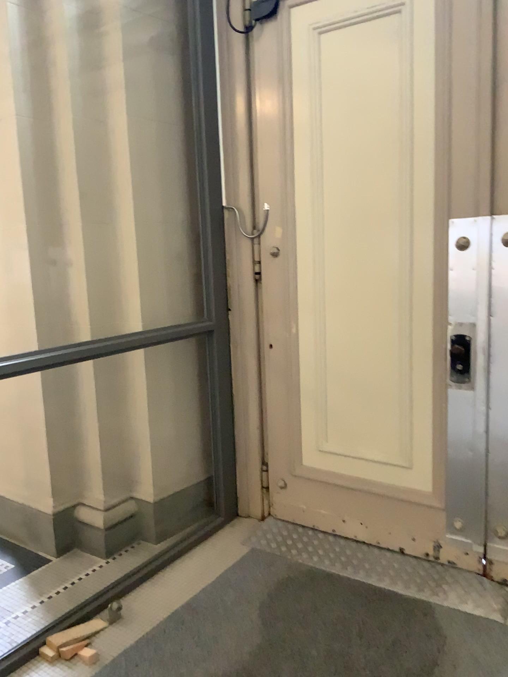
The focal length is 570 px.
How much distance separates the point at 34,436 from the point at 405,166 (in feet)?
7.52

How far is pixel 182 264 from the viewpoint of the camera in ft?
10.4

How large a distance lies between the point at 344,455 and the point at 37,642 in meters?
1.59

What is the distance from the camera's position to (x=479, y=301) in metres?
2.40

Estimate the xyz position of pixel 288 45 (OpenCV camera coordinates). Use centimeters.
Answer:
(16, -141, 274)

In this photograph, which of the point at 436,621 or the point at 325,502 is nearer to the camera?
the point at 436,621

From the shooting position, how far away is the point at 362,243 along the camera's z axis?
106 inches

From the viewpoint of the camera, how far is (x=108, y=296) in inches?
117

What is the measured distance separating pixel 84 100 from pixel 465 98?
5.89 feet

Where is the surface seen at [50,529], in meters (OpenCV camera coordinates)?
(-1.06, 1.00, 2.94)

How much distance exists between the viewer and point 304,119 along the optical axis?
2746 mm

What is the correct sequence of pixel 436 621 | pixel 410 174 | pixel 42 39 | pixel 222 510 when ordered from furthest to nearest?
pixel 222 510 → pixel 42 39 → pixel 410 174 → pixel 436 621

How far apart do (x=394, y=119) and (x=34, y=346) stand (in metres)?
2.07

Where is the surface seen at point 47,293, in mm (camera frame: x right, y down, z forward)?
(-1063, -220, 2898)

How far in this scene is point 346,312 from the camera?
2.78m

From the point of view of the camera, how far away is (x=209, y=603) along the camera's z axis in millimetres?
2475

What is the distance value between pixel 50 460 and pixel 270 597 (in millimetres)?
1328

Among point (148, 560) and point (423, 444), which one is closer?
point (423, 444)

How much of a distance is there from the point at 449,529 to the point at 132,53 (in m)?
2.73

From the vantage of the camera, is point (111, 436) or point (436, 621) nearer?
point (436, 621)

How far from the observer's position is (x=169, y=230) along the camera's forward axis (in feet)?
9.94

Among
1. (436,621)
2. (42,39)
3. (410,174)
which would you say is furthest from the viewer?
(42,39)

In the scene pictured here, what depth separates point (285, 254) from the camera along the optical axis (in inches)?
115
